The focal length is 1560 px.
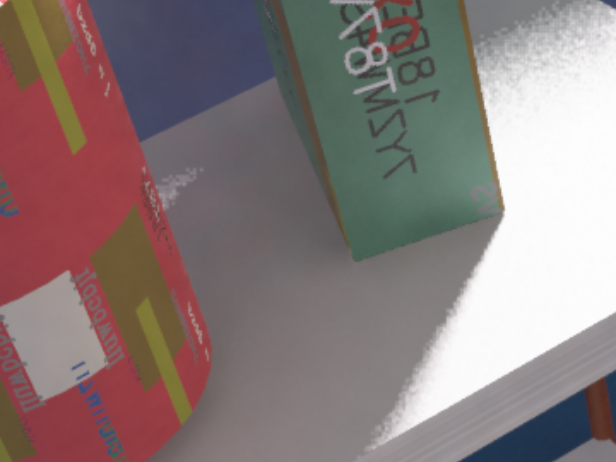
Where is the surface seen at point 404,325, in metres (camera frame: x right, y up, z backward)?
(0.024, -0.024, -0.388)

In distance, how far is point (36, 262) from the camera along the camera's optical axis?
324 mm

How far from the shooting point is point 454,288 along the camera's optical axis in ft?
1.296

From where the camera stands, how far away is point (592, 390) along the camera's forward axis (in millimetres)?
635

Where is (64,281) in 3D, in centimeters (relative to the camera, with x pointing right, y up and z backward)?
(-5.1, -1.1, -33.0)

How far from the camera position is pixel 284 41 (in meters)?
0.396

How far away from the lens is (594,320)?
373 mm

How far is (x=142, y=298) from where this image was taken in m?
0.350

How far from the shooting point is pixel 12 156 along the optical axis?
1.019ft

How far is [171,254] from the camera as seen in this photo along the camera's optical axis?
0.366 metres

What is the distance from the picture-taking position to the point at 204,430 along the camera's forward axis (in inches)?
14.78
